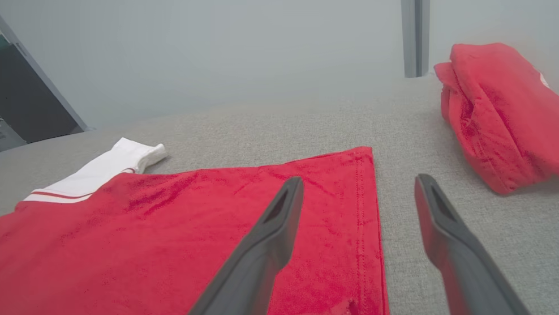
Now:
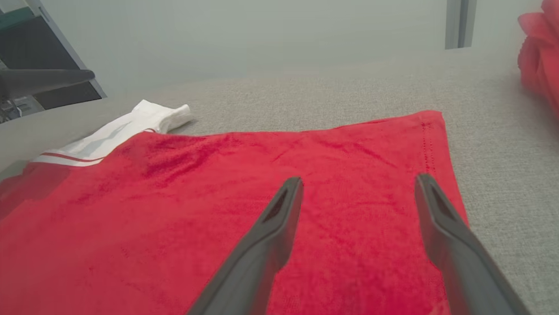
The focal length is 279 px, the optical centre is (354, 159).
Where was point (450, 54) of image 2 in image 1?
[398, 87]
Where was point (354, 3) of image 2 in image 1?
[319, 34]
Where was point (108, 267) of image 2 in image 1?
[99, 289]
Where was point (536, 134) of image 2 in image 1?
[448, 162]
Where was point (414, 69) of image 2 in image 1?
[363, 102]
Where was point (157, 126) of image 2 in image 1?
[136, 165]
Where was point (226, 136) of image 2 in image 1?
[196, 173]
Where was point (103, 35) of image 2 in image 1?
[80, 67]
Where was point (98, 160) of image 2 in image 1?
[84, 197]
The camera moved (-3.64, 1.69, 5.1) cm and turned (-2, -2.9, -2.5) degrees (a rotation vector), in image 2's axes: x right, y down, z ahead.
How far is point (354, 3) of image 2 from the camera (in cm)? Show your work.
In image 1: (319, 34)
Lens distortion: small
Without the rotation = (319, 34) rotated by (2, 2.9, 2.5) degrees = (339, 22)
Parallax in y = 22 - 3 = 19 px
Pixels from centre = 22 - 159 = -137 px
Depth = (focal length × move down - pixels from centre × move ahead) / parallax = (279 × 1.69 - (-137) × 5.1) / 19 = (471.51 - (-698.7)) / 19 = 1170.21 / 19 = 61.6 cm
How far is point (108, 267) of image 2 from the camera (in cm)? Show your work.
In image 1: (99, 289)
Lens distortion: too large to triangulate
Estimated depth ≈ 16.4 cm
